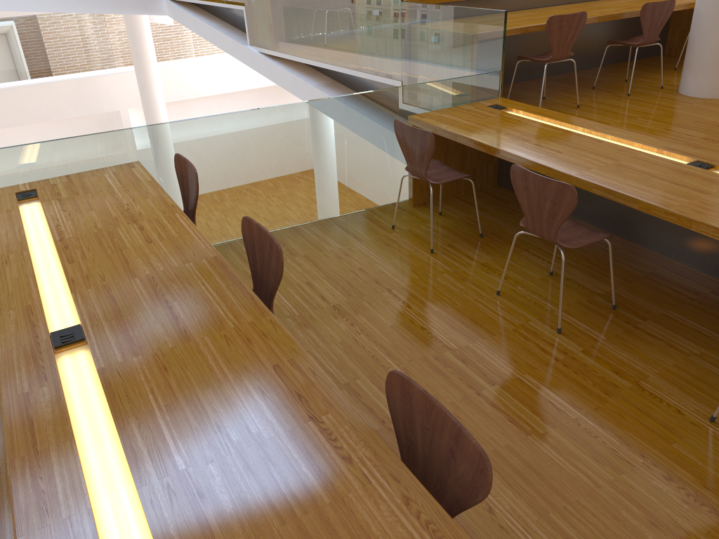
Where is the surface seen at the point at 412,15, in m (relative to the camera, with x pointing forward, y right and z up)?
(4.72, 0.40, 1.93)

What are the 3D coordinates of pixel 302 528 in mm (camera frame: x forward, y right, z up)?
(1222, -111, -508)

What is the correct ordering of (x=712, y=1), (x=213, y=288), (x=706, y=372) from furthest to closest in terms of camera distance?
(x=712, y=1) → (x=706, y=372) → (x=213, y=288)

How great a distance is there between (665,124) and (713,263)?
1.50 metres

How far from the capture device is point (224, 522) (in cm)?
124

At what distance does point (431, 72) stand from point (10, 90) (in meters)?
10.7

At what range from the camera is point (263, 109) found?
3.56 m

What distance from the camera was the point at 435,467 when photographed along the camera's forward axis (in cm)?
143

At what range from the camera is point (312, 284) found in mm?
3298

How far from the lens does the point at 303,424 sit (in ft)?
4.85

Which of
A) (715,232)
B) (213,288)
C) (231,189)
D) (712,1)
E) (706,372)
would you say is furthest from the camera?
(712,1)

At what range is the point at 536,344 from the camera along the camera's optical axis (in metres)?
2.73

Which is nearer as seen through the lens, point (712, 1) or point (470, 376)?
point (470, 376)

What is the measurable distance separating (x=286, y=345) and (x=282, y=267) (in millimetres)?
428

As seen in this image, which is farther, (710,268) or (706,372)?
(710,268)

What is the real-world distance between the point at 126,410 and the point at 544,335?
1883mm

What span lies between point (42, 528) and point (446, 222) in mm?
3038

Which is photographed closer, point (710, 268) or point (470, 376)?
point (470, 376)

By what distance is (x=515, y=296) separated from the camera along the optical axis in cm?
310

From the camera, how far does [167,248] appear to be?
2370mm

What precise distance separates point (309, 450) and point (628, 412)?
1463 mm

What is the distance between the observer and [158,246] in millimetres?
2387

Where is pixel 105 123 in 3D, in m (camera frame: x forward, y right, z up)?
(13.69, -5.58, 3.22)
